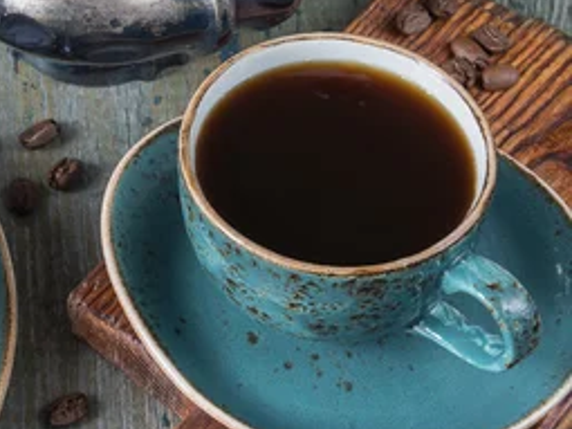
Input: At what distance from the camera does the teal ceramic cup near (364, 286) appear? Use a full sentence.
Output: Along the camera's viewing axis, the teal ceramic cup near (364, 286) is 64.2 centimeters out.
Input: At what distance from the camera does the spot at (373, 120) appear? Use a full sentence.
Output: Along the camera's viewing axis, the spot at (373, 120) is 69.7 centimeters out.
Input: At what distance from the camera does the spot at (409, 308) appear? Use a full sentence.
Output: Along the camera's viewing axis, the spot at (409, 308) is 66.1 centimeters out.
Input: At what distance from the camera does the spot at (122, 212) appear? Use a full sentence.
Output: Along the camera's viewing axis, the spot at (122, 212) is 71.6 centimeters out.
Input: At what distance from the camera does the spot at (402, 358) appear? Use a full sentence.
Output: Along the camera's viewing axis, the spot at (402, 358) is 68.1 centimeters out.
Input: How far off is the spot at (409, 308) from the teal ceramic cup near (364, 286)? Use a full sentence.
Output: The Euclidean distance from the teal ceramic cup near (364, 286) to the spot at (409, 308) measures 2.5 centimeters.
